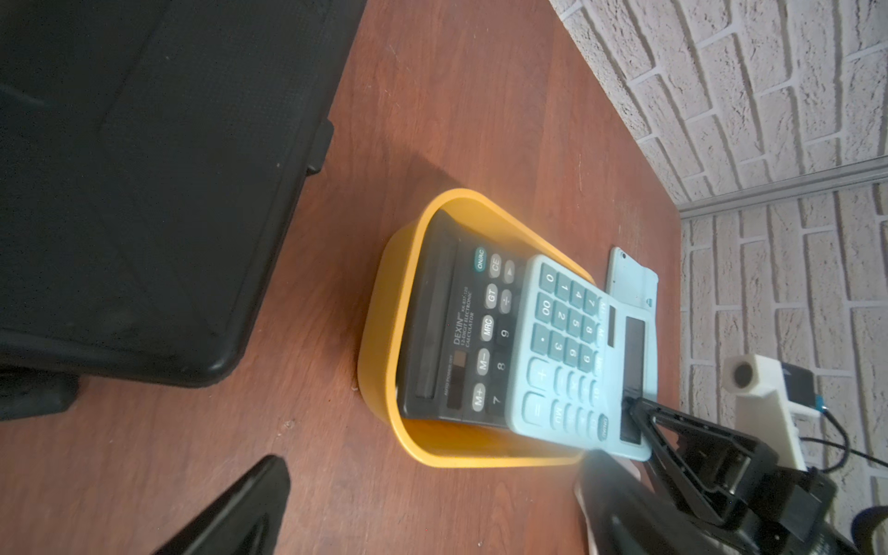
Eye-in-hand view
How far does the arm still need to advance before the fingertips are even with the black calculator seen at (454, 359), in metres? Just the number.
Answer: 0.093
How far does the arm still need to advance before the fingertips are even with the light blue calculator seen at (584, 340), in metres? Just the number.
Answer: 0.139
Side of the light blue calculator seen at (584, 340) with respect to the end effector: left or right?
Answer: right
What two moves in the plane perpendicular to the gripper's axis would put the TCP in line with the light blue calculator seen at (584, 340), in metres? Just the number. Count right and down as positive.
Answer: (+0.116, +0.059)
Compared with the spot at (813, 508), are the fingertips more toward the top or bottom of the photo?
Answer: top
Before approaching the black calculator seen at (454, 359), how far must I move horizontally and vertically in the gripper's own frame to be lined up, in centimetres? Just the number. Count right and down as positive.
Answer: (+1.1, +3.9)
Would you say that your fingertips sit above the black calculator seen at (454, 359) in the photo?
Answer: no
